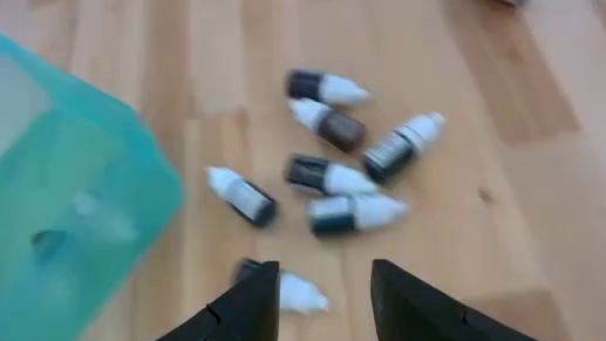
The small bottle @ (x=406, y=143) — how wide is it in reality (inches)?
I'd estimate 0.7in.
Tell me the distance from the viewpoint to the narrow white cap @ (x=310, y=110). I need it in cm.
It's roughly 21.9cm from the lens.
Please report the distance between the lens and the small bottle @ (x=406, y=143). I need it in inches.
7.7in, roughly.
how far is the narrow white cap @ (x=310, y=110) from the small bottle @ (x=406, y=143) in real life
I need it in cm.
My estimate is 5.9cm.
